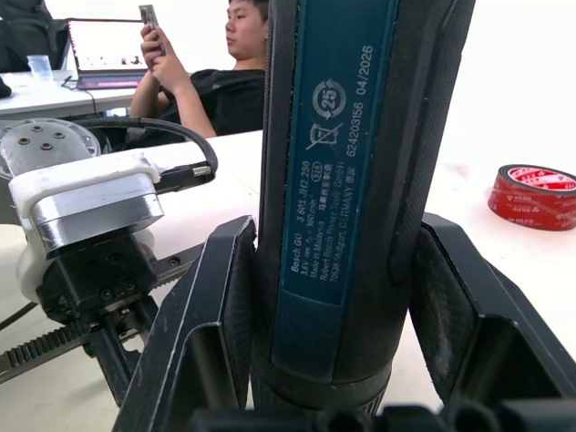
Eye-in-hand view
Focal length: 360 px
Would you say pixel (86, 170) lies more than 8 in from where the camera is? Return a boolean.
false
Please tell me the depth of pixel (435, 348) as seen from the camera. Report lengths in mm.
approx. 68 mm
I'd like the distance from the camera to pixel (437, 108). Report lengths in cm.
approx. 6.1 cm
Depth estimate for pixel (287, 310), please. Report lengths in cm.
approx. 7.6 cm
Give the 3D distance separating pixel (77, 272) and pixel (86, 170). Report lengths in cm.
approx. 4.2 cm
